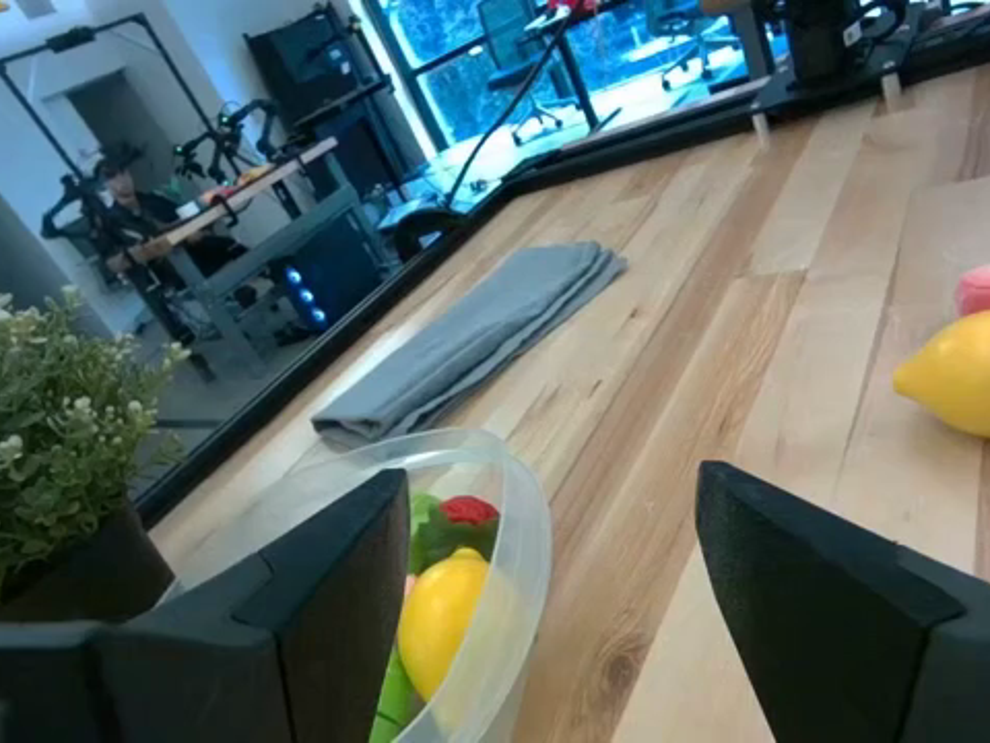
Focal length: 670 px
Operator: how to center the jaws on the tupperware at pixel (465, 556)? left or right, up or down, how much
Round it.
Robot: Left: 2 cm and down: 9 cm
Operator: How much more must the gripper move forward for its fingers to be level with the tupperware at pixel (465, 556)? Round it.
Robot: 11 cm
